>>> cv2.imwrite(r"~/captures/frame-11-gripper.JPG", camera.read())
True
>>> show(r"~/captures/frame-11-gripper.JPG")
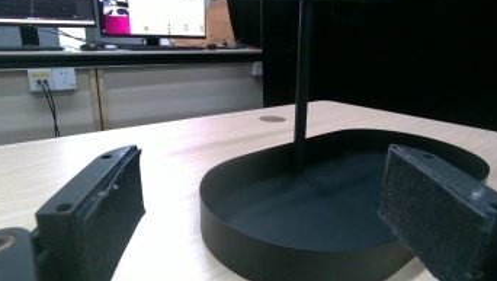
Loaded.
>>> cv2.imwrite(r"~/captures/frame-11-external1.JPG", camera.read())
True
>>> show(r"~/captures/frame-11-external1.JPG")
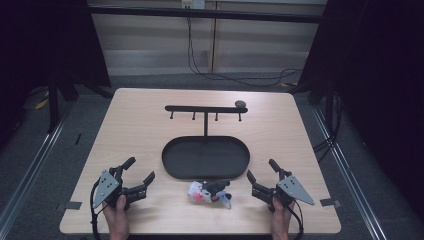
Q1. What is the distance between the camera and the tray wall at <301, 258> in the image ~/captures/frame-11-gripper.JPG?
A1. 0.174 m

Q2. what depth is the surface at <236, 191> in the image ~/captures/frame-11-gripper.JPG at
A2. 0.293 m

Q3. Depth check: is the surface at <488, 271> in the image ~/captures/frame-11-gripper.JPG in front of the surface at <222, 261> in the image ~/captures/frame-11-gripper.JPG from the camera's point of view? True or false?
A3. true

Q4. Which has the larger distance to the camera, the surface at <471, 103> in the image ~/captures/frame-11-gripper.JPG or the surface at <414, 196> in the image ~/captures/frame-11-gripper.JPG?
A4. the surface at <471, 103> in the image ~/captures/frame-11-gripper.JPG

